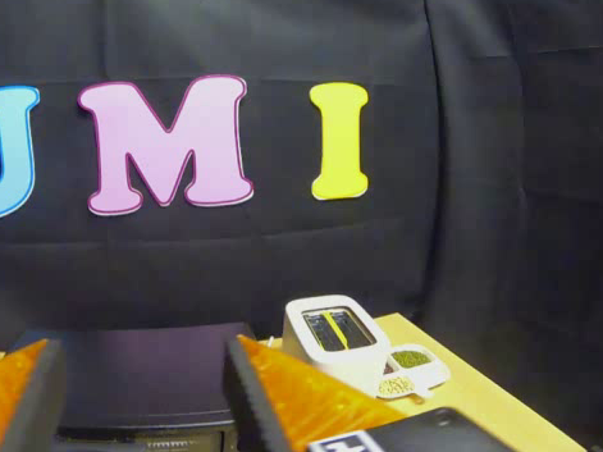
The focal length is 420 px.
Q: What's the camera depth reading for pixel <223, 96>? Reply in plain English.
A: Close to 84.6cm.
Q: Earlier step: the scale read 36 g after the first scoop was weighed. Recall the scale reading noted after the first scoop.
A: 36 g
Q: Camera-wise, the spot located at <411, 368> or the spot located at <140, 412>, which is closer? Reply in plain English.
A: It looks like the spot located at <140, 412> is nearer.
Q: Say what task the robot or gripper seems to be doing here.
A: Unclear; possibly handling items on a table
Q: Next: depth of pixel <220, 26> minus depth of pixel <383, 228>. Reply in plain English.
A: -28.9cm, approximately.
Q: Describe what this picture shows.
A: Orange gripper fingers reach over a yellowish table holding a dark boxy object, a white container and a small white tray of green and pale grains, in front of a black curtain with colourful letters.
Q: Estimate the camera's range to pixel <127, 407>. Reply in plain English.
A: Close to 35.9cm.
